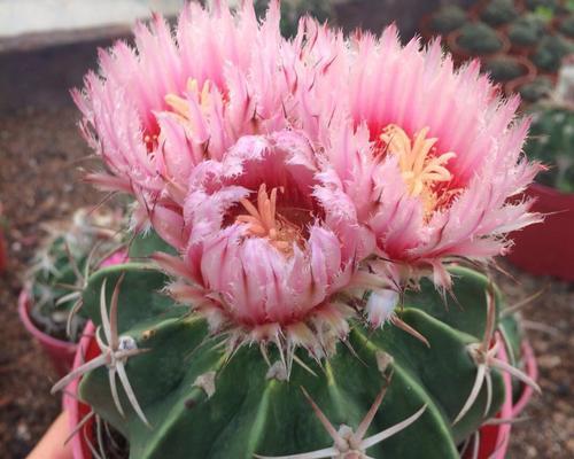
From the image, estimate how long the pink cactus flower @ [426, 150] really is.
The estimate for the length of the pink cactus flower @ [426, 150] is 2.0 inches.

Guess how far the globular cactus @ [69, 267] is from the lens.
The camera is separated from the globular cactus @ [69, 267] by 11.7 inches.

